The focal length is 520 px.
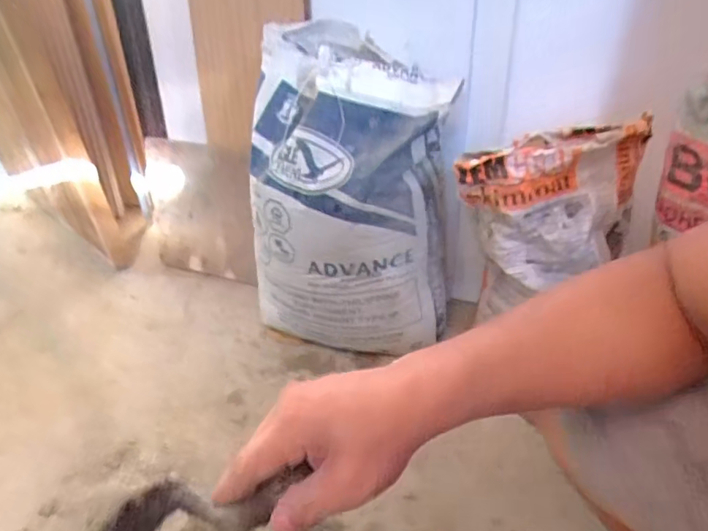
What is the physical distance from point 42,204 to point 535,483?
1616 millimetres

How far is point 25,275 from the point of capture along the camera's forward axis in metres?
1.345

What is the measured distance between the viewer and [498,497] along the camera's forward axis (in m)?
0.715

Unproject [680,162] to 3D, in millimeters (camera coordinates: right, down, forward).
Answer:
(395, -124, 619)

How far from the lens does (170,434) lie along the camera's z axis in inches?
34.24

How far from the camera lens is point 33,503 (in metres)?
0.795

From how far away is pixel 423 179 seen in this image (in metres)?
0.795

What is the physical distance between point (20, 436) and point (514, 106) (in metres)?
1.016

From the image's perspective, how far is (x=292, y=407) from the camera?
1.002ft

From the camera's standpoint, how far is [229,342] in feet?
3.427

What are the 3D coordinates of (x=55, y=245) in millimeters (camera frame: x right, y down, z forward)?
(-838, -55, 1455)

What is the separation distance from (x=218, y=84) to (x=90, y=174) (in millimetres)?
349

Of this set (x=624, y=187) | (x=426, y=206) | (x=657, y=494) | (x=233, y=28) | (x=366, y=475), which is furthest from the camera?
(x=233, y=28)

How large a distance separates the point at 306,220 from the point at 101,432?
1.678 ft

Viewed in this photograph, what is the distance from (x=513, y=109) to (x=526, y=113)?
44 millimetres

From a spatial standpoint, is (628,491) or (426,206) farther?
(426,206)

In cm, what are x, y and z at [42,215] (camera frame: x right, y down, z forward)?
(-97.6, -15.6, 162.3)

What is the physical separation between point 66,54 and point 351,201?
1130 mm

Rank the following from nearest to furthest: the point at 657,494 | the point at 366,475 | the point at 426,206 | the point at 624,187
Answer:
the point at 366,475 < the point at 657,494 < the point at 624,187 < the point at 426,206

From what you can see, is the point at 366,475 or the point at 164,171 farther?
the point at 164,171

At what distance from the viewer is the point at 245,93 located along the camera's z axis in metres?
1.199

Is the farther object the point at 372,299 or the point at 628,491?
the point at 372,299

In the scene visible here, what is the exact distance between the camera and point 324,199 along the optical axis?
75.4cm
